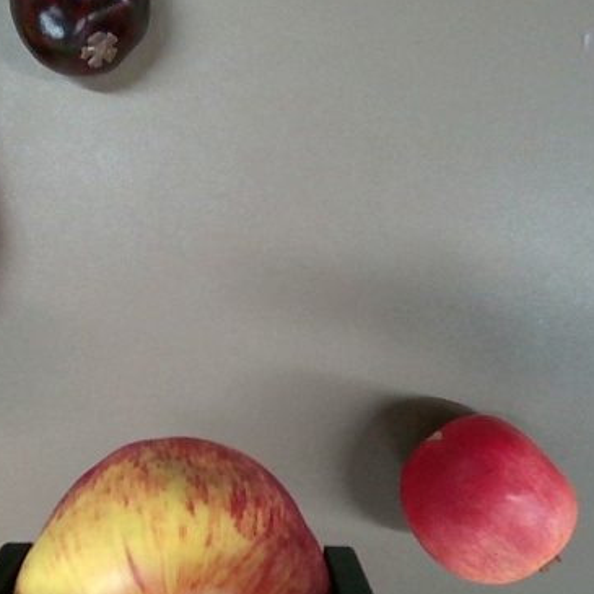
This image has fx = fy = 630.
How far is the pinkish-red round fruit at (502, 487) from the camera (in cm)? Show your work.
Physical size: about 7.1 cm
Opposite edges: (433, 557), (541, 449)
Apparent size = sqrt((541 - 433)^2 + (557 - 449)^2) = 153 px
Distance = focal length * physical size / apparent size = 630 * 7.1 / 153 = 29.2 cm
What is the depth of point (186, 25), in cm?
30.5
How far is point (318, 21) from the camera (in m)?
0.30
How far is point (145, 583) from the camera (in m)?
0.11
